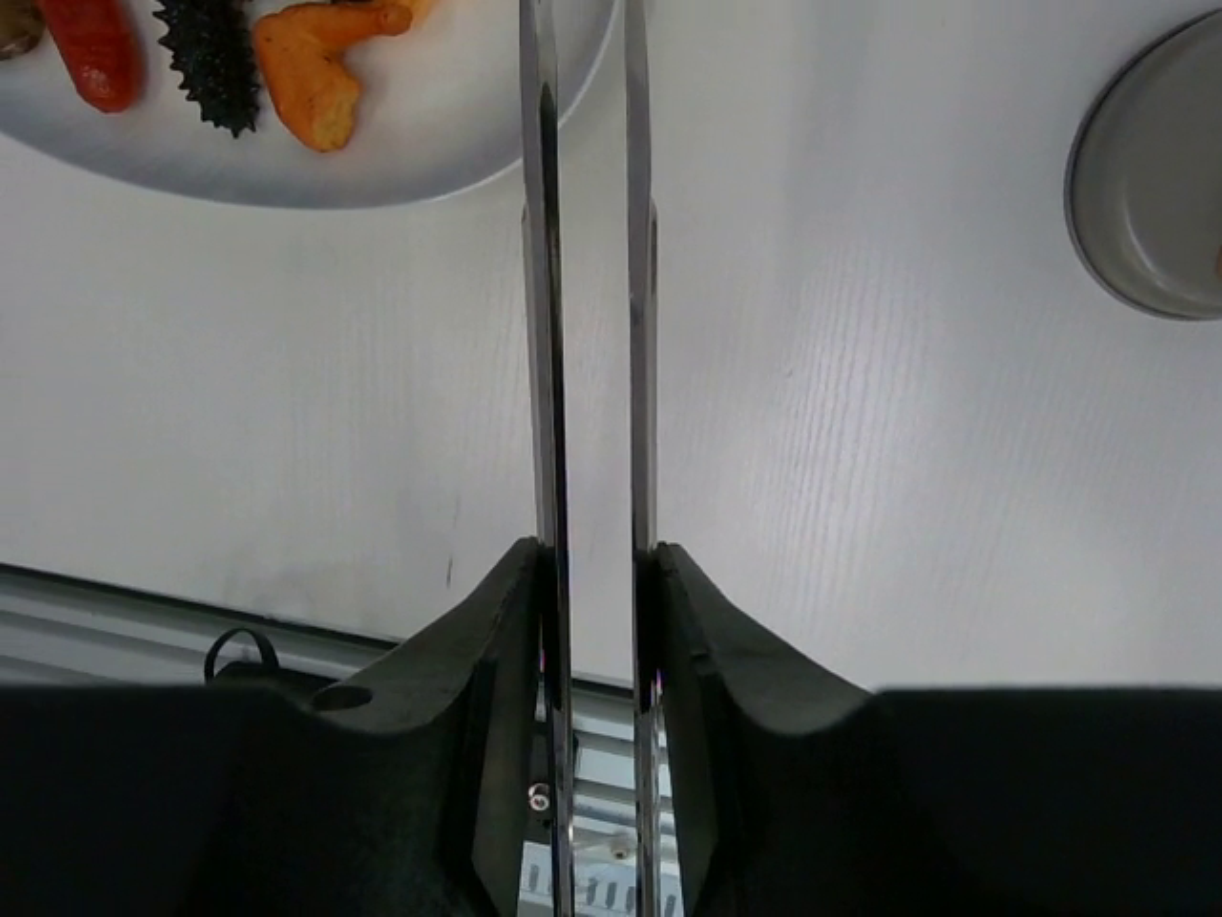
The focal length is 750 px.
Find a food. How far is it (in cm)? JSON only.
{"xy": [205, 37], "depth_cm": 28.7}
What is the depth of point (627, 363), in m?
0.329
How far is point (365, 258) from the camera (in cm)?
33.3
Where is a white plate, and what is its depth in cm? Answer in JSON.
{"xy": [440, 132], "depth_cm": 30.3}
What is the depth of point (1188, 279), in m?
0.269
